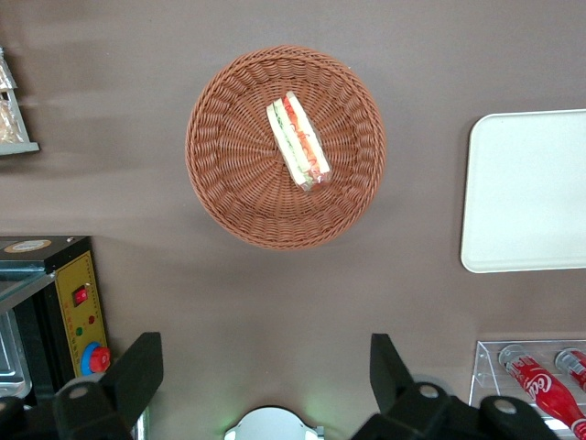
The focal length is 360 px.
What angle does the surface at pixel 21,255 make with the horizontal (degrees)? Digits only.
87

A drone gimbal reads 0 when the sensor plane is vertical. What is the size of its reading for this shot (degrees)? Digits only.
75

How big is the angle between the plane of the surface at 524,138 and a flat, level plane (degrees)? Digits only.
0

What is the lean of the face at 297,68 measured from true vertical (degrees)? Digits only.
28

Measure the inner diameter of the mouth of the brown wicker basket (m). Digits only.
0.275

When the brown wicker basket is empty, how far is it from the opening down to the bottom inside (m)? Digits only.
0.044

